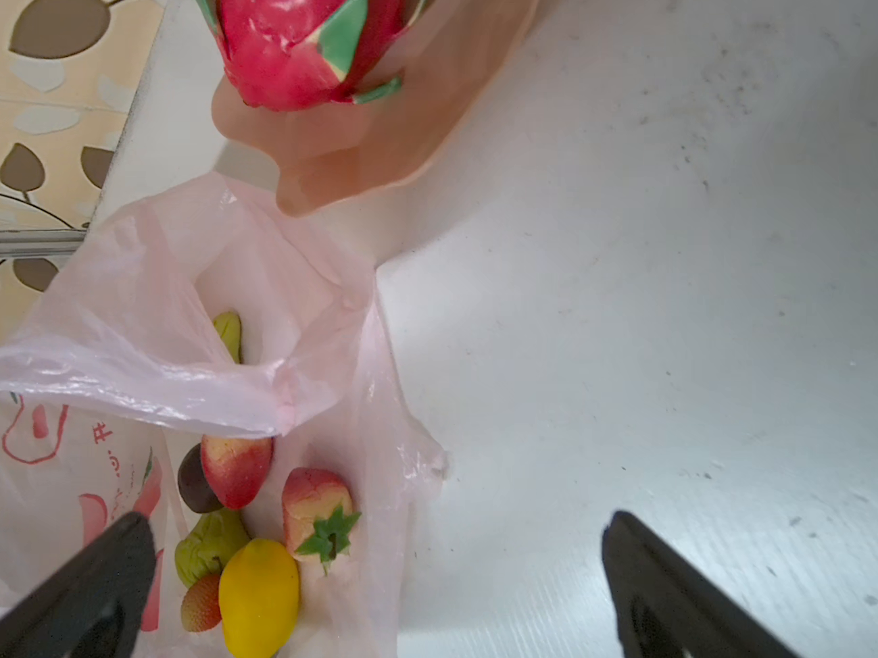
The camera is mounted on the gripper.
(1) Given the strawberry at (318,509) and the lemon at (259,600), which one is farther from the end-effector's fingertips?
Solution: the lemon
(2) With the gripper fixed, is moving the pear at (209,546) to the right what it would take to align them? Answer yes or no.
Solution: yes
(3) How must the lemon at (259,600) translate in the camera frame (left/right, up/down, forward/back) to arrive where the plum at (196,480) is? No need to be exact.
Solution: left 62 mm, up 78 mm, forward 30 mm
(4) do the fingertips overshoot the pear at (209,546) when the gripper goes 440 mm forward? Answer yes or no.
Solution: yes
